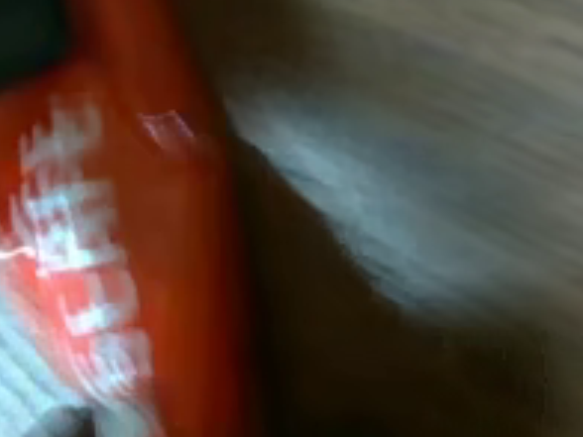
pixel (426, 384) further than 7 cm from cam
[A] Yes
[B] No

A

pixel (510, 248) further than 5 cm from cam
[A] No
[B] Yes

B

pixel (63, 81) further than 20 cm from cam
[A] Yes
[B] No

B

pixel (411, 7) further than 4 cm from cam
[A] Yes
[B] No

A

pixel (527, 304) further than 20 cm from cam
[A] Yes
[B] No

B

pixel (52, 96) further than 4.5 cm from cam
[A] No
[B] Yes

B

